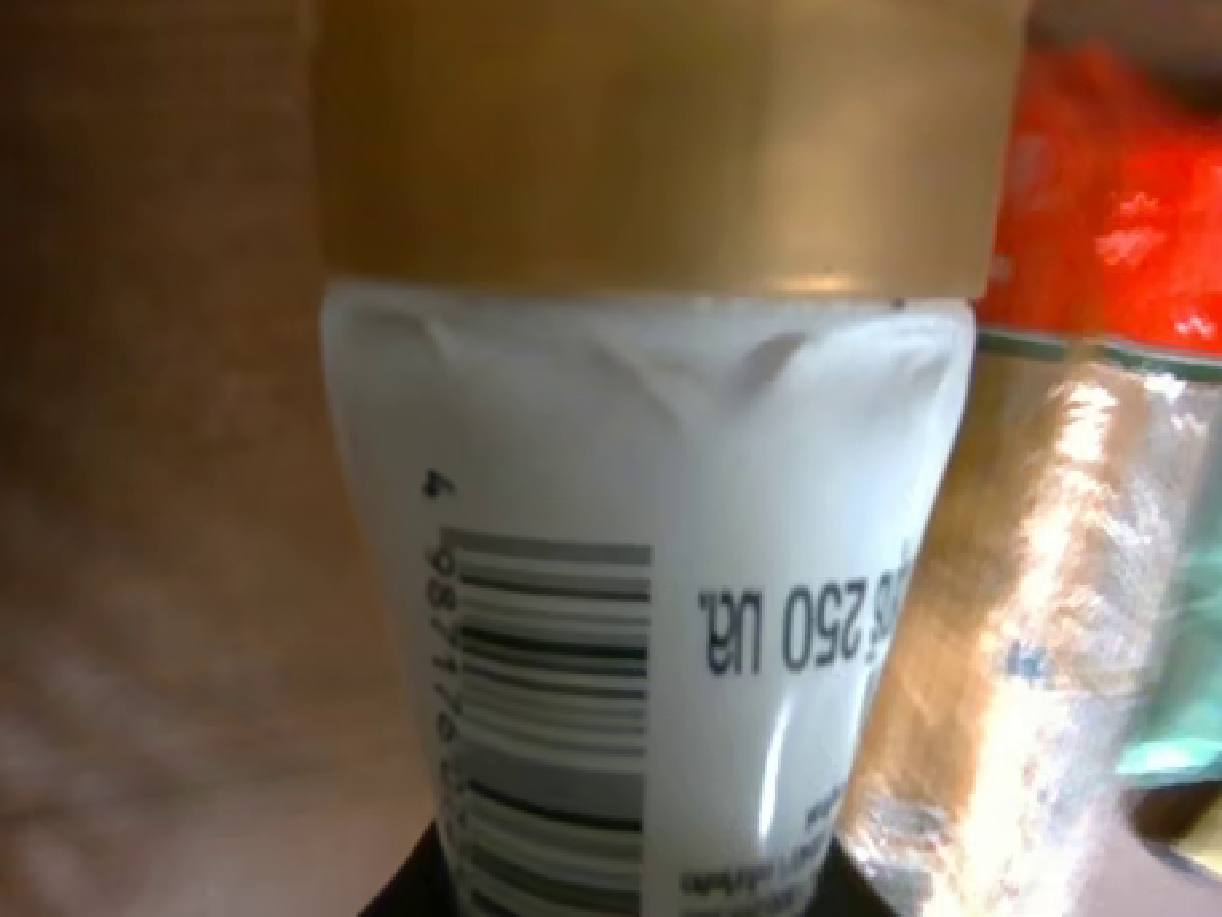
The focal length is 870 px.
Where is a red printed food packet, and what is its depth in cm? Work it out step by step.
Position in the image: (1148, 193)
Opposite edges: (1130, 339), (1176, 106)
Apparent span = sqrt((1176 - 1130)^2 + (339 - 106)^2) = 237 px
Physical span ≈ 5.3 cm
Distance = focal length * physical span / apparent span = 870 * 5.3 / 237 = 19.5 cm
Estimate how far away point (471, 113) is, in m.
0.062
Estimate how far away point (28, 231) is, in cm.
19.0
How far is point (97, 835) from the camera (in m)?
0.227
